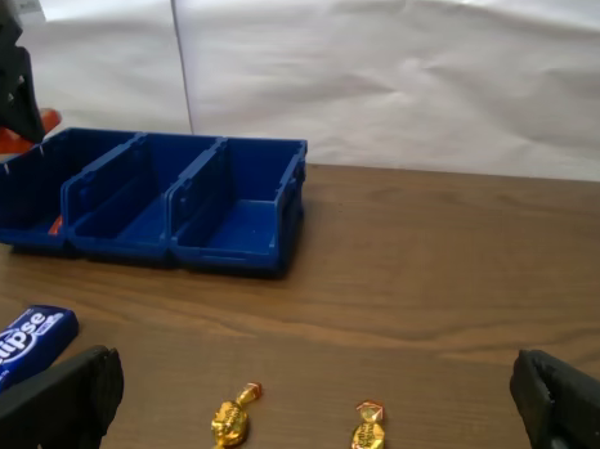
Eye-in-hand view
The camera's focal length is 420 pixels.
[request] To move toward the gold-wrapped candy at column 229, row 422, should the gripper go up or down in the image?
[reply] down
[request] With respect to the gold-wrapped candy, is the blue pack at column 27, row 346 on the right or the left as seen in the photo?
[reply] left
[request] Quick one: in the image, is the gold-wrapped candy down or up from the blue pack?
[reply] down
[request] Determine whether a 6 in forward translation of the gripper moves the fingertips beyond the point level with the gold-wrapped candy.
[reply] yes
